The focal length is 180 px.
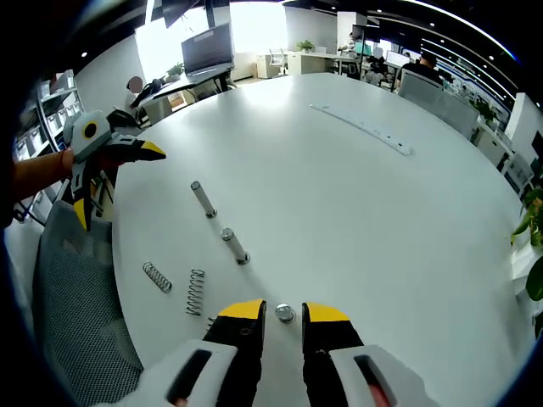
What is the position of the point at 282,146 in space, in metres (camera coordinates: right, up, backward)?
(0.005, 0.131, -0.318)

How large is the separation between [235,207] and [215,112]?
0.410 metres

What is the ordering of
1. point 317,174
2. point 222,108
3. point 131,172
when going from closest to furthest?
point 317,174 < point 131,172 < point 222,108

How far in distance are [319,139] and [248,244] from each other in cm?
25.0

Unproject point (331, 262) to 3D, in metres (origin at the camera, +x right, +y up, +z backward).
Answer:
(0.056, -0.051, -0.189)

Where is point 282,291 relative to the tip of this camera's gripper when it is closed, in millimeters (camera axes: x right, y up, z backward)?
(-2, -15, -49)

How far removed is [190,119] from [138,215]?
0.374 metres

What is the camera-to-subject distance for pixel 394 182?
25.4 centimetres

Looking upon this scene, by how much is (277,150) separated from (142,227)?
10.74 inches

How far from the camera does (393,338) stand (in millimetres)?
129

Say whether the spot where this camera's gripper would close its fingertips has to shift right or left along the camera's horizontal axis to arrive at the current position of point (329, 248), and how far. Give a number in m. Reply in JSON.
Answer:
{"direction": "right", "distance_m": 0.053}

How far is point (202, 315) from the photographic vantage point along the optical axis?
16.0cm

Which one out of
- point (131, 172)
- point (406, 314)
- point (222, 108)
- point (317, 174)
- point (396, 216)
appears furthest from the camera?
point (222, 108)

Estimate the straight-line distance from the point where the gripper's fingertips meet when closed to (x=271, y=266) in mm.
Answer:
67

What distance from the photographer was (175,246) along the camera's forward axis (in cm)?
21.0

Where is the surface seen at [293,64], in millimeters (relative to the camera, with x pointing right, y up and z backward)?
(264, 3071, -2680)

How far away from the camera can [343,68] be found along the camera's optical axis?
2716 mm

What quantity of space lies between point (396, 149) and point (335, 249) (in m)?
0.285

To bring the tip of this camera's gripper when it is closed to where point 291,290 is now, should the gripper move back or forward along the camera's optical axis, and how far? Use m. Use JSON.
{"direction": "forward", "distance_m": 0.049}

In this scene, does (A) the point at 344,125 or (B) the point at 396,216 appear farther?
(A) the point at 344,125

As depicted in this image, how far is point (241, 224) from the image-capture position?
0.224m

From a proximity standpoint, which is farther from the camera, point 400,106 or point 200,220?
point 400,106

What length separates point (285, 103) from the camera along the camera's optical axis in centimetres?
46.0

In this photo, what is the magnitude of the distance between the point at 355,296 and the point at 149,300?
0.803ft

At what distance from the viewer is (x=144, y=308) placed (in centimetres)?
15.9

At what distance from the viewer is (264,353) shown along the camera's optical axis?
13.7cm
